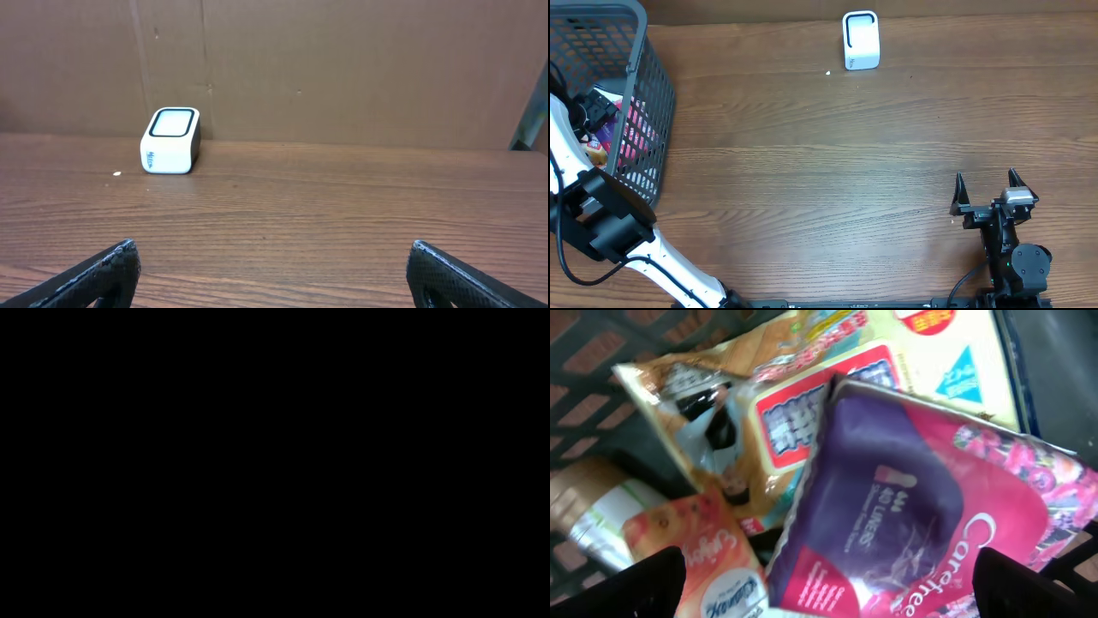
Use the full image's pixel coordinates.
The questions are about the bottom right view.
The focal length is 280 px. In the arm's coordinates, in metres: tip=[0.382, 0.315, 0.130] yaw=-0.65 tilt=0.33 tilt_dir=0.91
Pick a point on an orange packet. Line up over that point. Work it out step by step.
Orange packet: pixel (708, 554)
Spot straight below the gripper: (822, 532)
Error right in the image ~ -0.062 m
Error up in the image ~ -0.023 m
Image right, in the arm's axes = (cos(yaw), sin(yaw)) = (cos(-0.65), sin(-0.65)) = (0.796, -0.605)
Image up, in the arm's axes = (-sin(yaw), cos(yaw)) = (0.605, 0.796)
Move = error right * image right + error up * image up = -0.062 * (0.796, -0.605) + (-0.023) * (0.605, 0.796) = (-0.063, 0.019) m
New position = tip + move = (0.382, 0.315) + (-0.063, 0.019) = (0.319, 0.334) m
Distance to move = sqrt((-0.063)**2 + 0.019**2) = 0.066 m
Already lined up (within 0.02 m)? 0.066 >= 0.02, so no
